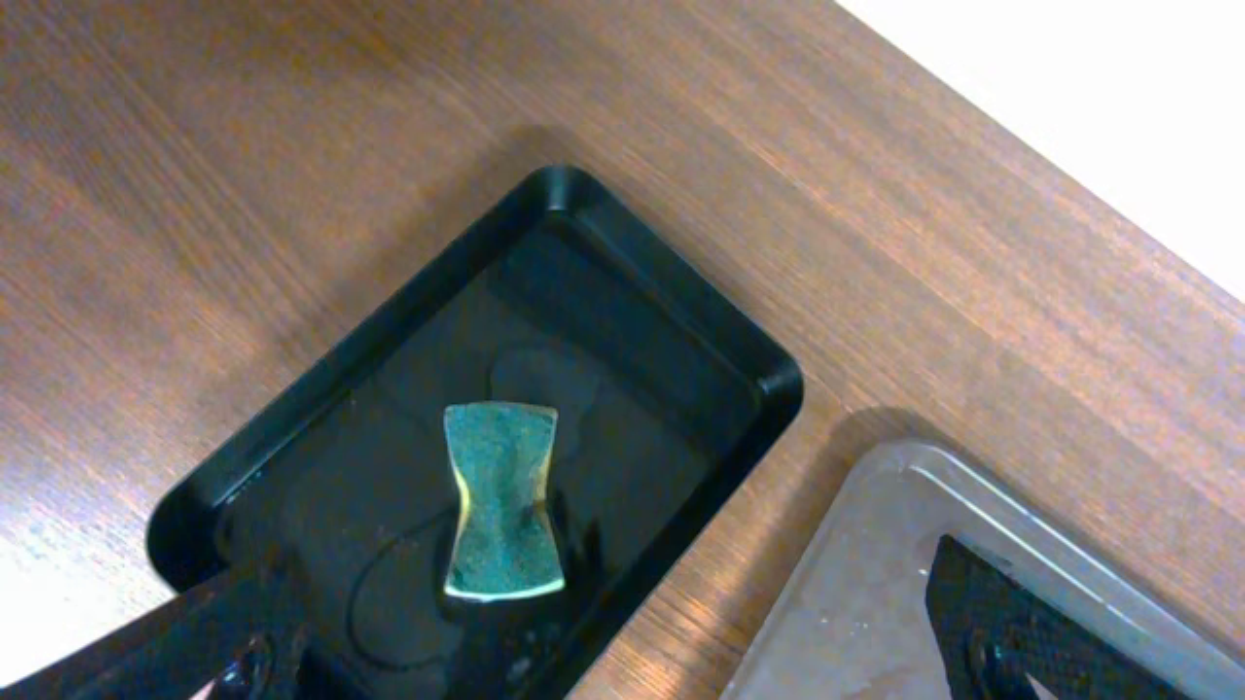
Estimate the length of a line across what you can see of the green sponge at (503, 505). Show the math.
True size ≈ 9.0 cm
Opposite edges: (503, 403), (503, 597)
Apparent size = 597 − 403 = 194 px
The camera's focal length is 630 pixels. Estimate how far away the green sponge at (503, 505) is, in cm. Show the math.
Distance = focal length × true size / apparent size = 630 × 9.0 / 194 = 29.2 cm
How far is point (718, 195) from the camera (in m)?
0.399
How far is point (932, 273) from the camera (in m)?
0.408
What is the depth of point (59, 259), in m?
0.326
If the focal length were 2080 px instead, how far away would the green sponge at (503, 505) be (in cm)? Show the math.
Distance = focal length × true size / apparent size = 2080 × 9.0 / 194 = 96.5 cm
